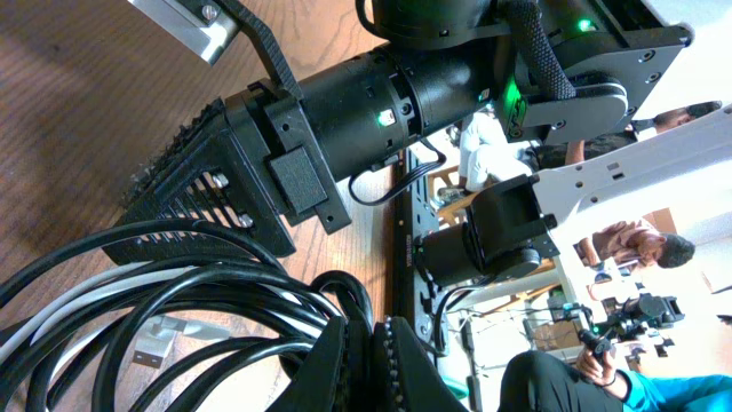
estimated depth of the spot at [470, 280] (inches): 16
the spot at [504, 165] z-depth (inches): 77
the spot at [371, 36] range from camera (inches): 28
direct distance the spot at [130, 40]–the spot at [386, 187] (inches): 13
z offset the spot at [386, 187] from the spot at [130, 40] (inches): 10
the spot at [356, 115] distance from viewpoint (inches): 7
